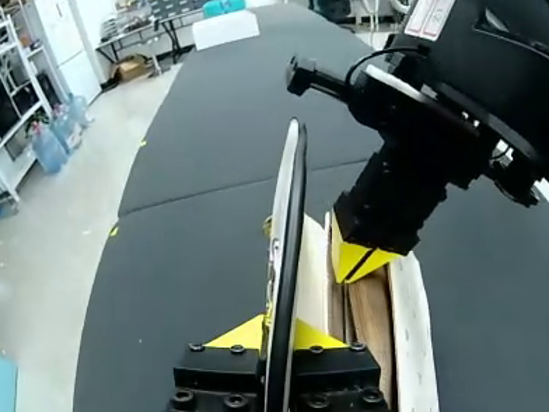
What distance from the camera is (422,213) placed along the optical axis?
0.14 metres

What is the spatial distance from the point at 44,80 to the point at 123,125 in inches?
60.78

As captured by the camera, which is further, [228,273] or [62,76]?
[62,76]

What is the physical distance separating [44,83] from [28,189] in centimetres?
145.2

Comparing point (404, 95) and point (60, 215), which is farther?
point (60, 215)

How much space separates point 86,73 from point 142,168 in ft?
14.55

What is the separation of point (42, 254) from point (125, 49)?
4009 millimetres

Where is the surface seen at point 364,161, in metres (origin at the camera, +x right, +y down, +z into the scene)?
(0.145, -0.072, 0.460)

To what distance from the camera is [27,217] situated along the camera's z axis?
201.3cm

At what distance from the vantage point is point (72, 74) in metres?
3.21

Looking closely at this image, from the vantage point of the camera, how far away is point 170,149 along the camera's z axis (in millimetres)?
596

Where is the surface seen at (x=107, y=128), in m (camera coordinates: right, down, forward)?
(-1.888, -0.891, 2.896)

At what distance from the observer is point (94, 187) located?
207.3 centimetres

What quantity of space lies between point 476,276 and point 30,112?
153.92 inches

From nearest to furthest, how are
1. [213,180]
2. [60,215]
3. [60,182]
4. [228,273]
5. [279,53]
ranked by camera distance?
1. [228,273]
2. [213,180]
3. [279,53]
4. [60,215]
5. [60,182]

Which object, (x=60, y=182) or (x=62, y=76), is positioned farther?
(x=62, y=76)

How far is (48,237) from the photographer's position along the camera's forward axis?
1756mm

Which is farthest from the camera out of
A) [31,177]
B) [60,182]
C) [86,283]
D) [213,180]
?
[31,177]

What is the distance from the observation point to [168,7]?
382.5 cm

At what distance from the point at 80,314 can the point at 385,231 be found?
1.65 meters

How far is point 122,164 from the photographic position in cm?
221.7

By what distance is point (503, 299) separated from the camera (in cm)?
25.5

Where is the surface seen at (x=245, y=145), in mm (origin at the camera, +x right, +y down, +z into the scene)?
(-54, -115, 550)
